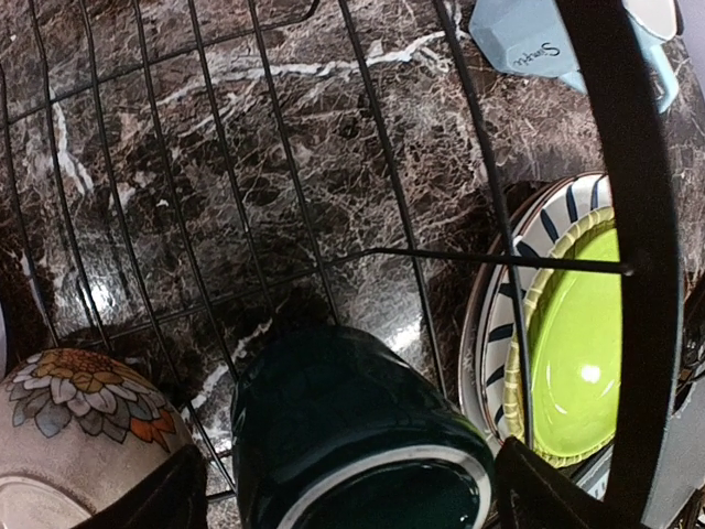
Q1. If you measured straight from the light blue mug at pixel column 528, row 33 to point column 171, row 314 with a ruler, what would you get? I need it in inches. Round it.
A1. Roughly 9 in.

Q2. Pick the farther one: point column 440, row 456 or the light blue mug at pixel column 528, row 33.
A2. That's the light blue mug at pixel column 528, row 33.

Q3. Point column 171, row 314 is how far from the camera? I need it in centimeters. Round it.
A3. I'd say 17 cm.

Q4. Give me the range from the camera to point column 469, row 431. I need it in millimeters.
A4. Approximately 96 mm.

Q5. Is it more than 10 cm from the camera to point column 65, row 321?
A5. yes

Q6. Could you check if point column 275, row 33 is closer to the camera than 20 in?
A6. yes

